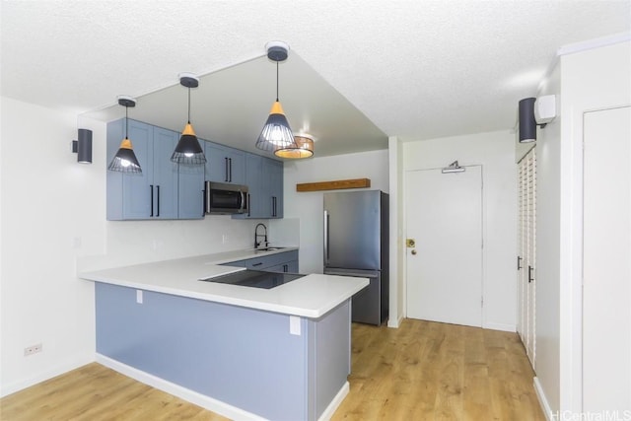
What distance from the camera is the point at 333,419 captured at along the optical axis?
2.04 meters

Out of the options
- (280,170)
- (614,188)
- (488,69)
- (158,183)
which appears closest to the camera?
(614,188)

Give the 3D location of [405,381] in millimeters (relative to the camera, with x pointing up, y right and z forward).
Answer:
(-1411, 746, 2520)

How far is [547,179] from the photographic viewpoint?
2072 millimetres

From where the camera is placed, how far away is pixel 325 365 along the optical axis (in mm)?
2035

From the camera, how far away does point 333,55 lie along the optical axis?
1.77 meters

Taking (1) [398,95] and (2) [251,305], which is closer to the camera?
(2) [251,305]

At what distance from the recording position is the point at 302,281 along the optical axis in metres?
2.34

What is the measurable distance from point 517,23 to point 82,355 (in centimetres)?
410

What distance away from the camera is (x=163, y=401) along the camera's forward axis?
89.2 inches

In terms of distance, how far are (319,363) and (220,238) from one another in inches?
112

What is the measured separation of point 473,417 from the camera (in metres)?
2.05

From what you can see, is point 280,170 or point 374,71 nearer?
point 374,71

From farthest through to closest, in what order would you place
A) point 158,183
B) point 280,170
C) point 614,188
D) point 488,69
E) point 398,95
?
point 280,170 > point 158,183 > point 398,95 > point 488,69 > point 614,188

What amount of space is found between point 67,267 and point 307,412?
2.47 metres

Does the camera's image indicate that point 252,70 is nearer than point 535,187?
Yes

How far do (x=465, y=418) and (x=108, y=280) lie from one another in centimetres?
291

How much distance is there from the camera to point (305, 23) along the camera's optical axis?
57.4 inches

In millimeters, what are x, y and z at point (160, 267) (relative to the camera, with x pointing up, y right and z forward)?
(-574, -1559, 3057)

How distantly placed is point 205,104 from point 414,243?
116 inches

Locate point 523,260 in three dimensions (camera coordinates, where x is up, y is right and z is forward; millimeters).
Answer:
(-514, 2123, 3115)

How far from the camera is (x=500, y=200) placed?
354 centimetres

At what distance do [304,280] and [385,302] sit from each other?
1952mm
